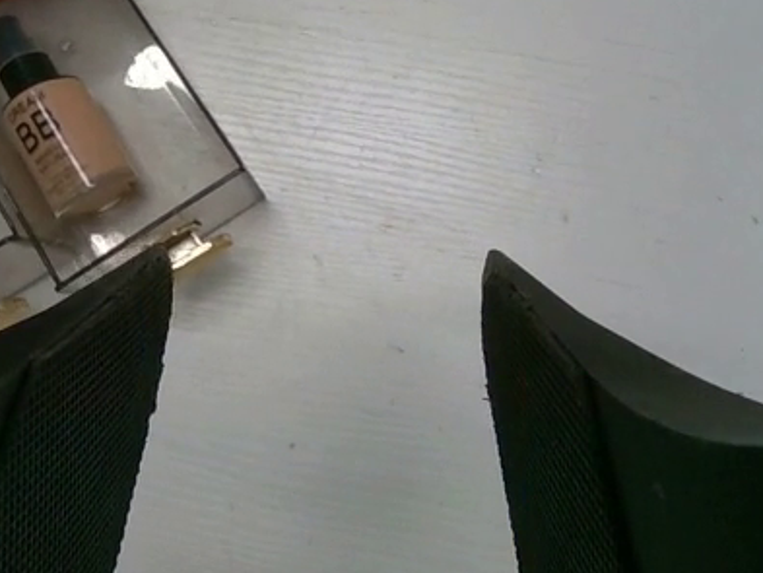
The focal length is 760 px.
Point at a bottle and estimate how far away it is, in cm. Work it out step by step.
Position in the image: (65, 134)
Edges: (0, 18), (104, 209)
Apparent span = √((104 − 0)² + (209 − 18)²) = 217 px
Actual span ≈ 9.4 cm
Distance from the camera = focal length × actual span ÷ apparent span = 760 × 9.4 ÷ 217 = 32.9 cm
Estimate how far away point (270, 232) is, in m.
0.33
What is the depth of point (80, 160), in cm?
30.1
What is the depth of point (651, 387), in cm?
8.3
